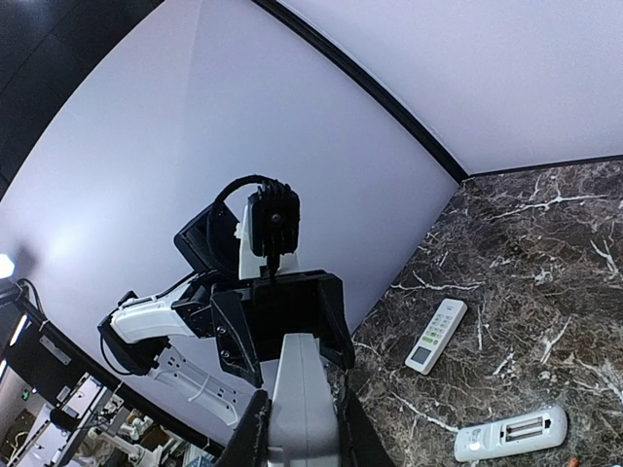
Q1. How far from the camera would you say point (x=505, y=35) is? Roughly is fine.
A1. Roughly 41 centimetres from the viewpoint.

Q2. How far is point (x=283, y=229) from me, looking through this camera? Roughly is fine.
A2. It's about 25 centimetres away.

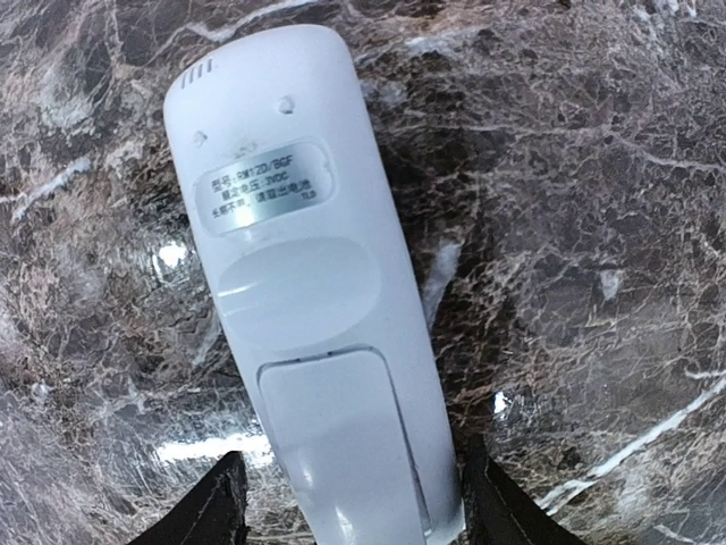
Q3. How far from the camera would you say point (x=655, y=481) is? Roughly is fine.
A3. Roughly 10 centimetres from the viewpoint.

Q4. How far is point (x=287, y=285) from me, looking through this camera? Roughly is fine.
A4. It's about 7 centimetres away.

